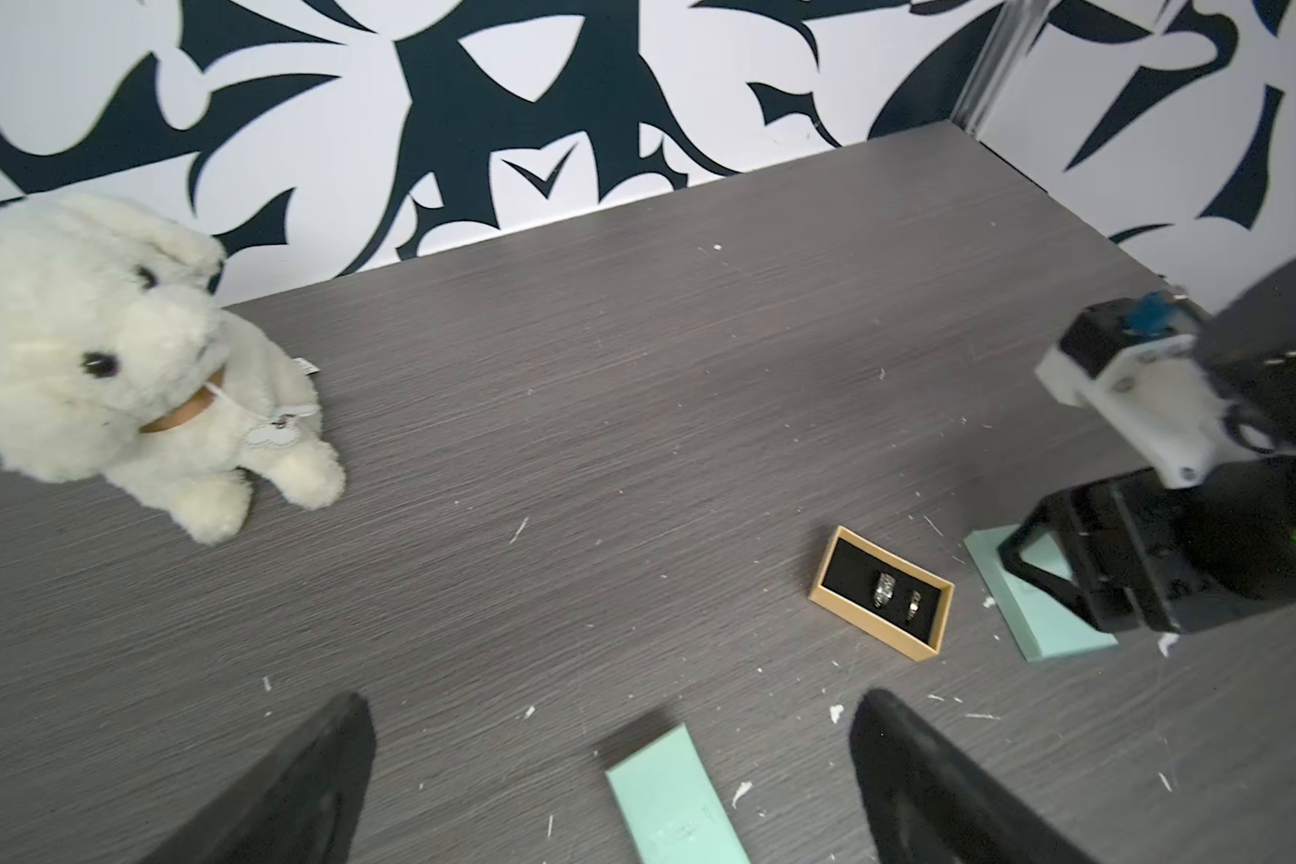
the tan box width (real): 0.054 m
